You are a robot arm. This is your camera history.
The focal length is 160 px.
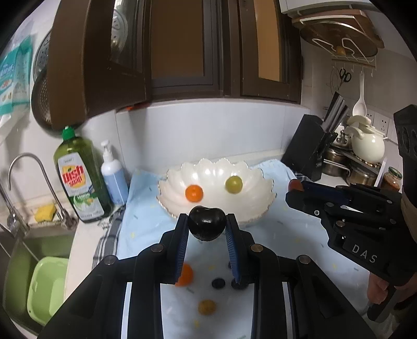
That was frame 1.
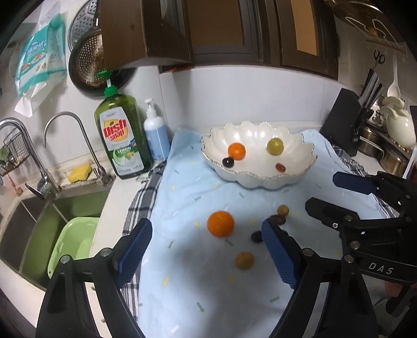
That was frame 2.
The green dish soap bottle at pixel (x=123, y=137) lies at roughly thirteen inches from the camera.
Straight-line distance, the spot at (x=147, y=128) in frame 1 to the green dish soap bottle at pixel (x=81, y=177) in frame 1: nine inches.
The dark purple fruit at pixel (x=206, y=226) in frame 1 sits four inches from the camera.
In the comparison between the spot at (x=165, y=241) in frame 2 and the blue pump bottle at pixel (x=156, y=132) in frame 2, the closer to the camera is the spot at (x=165, y=241) in frame 2.
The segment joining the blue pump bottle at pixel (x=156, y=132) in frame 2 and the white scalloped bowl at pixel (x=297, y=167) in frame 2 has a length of fourteen inches.
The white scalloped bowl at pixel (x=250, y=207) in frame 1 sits fifteen inches from the camera.
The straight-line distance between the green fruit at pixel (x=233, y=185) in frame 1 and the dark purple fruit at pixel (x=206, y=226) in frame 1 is thirteen inches.
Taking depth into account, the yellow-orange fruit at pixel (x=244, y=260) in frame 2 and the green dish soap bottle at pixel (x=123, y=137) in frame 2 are fourteen inches apart.
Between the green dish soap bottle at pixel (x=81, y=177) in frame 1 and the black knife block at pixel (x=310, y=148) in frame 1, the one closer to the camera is the green dish soap bottle.
